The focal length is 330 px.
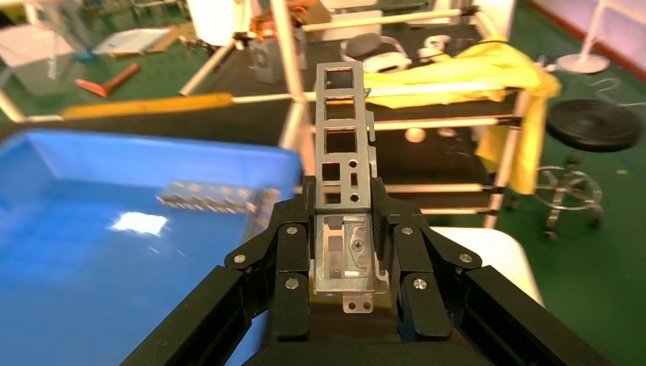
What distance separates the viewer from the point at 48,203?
40.2cm

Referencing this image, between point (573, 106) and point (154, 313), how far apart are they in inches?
67.68

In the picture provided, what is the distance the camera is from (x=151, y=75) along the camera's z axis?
3.824 meters

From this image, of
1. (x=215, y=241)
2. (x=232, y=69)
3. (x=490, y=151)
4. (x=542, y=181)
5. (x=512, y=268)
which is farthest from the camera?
(x=542, y=181)

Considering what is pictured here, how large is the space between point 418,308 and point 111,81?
4.453 metres

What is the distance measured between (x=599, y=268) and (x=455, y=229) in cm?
119.6

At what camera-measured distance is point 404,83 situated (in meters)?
1.011

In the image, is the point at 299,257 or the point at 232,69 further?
the point at 232,69

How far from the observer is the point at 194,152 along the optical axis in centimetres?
39.6

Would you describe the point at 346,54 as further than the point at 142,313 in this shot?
Yes

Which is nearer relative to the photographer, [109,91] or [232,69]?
[232,69]

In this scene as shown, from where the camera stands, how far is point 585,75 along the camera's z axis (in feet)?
8.875

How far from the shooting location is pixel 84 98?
3437 mm

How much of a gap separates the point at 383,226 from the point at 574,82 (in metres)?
3.300

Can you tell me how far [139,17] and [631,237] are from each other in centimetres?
612.9

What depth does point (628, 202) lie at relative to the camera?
65.69 inches

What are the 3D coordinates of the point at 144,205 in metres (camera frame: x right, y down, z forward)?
(-0.219, 0.022, 0.403)

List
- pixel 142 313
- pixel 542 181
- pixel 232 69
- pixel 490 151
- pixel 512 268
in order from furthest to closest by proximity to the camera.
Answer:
pixel 542 181
pixel 232 69
pixel 490 151
pixel 512 268
pixel 142 313

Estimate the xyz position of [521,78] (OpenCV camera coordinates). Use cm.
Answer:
(53.4, -29.4, 88.8)

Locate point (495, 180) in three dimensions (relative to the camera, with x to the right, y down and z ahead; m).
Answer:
(0.598, -0.024, 1.149)

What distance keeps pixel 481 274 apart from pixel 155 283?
31.8 cm

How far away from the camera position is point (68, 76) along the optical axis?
12.549 ft

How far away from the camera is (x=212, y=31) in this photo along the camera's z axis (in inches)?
64.91
